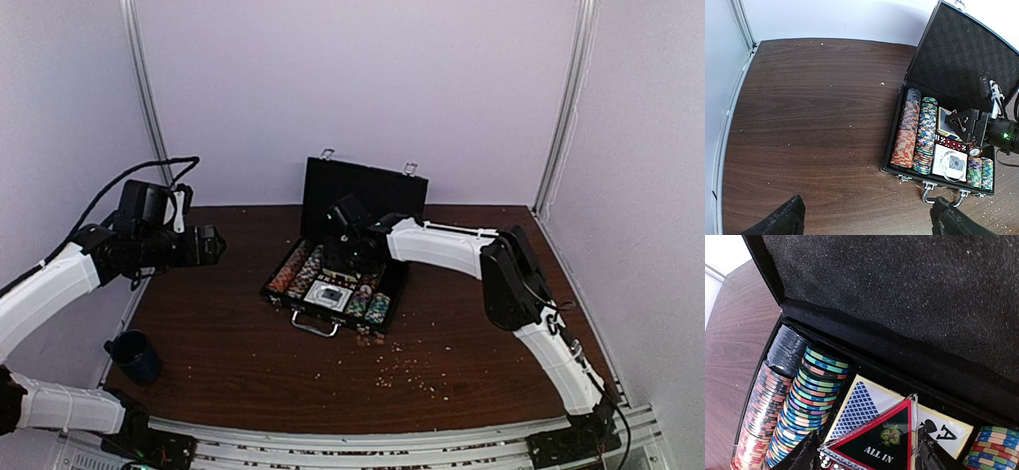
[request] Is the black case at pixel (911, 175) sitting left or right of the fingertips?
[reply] right
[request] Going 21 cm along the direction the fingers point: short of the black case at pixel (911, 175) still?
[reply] Nope
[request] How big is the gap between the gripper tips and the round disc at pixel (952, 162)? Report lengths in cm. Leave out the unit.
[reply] 28.1
